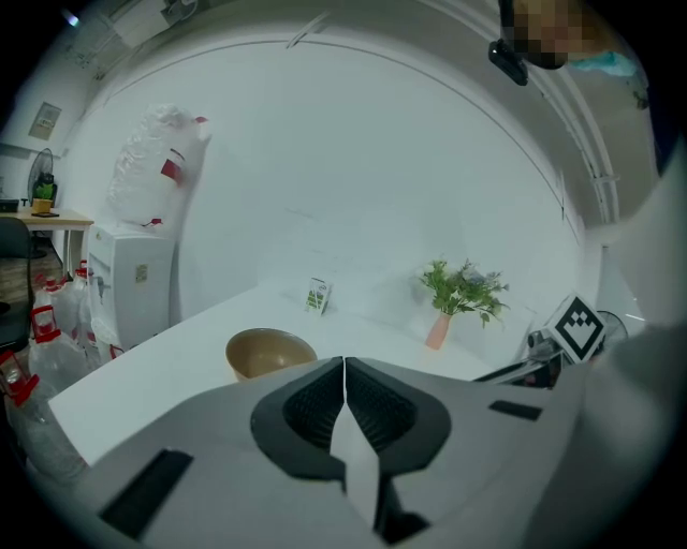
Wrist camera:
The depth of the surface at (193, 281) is 54.1 cm.
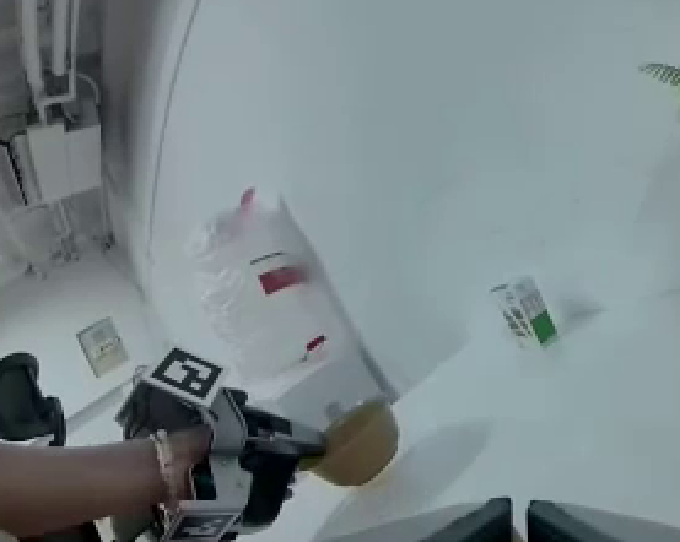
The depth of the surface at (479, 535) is 7.6 cm.
